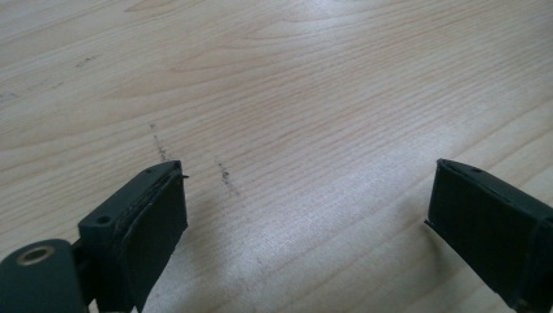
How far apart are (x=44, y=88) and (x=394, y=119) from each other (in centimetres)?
16.7

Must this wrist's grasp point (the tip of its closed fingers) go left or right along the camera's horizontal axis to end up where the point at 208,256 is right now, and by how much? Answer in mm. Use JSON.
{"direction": "left", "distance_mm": 34}

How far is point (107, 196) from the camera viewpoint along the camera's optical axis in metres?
0.113

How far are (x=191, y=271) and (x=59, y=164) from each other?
0.076m

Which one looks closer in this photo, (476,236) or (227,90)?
(476,236)

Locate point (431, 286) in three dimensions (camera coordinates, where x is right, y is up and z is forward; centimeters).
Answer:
(5.1, -4.3, 9.4)

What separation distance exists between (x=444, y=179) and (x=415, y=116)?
0.046 metres

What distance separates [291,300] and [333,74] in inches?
3.80

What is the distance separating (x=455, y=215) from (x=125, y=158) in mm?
123

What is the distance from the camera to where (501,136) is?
0.114 metres

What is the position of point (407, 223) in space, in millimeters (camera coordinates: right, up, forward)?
(47, -24, 102)

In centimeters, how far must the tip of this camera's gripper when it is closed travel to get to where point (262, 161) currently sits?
1.6

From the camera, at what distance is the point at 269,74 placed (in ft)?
0.440

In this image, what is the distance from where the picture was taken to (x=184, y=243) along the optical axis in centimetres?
10.4

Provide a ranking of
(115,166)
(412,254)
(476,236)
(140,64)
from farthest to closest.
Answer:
(140,64) → (115,166) → (412,254) → (476,236)

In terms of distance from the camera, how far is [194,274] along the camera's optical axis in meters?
0.099

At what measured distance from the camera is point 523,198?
0.064 m

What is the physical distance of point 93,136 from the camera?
126mm

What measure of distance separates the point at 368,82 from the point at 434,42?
0.138 feet

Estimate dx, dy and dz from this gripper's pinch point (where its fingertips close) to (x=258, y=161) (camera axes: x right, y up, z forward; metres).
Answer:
(-0.017, 0.006, 0.003)

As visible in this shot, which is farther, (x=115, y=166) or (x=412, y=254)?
(x=115, y=166)

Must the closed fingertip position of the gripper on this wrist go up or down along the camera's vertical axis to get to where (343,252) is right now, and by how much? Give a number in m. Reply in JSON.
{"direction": "down", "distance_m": 0.026}

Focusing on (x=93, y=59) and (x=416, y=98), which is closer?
(x=416, y=98)

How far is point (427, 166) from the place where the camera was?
11.1 centimetres

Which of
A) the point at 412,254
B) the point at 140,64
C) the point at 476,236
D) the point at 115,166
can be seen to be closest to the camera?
the point at 476,236

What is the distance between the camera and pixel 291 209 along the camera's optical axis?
4.22 inches

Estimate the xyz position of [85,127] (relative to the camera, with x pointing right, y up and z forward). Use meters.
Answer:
(-0.087, 0.014, 0.128)
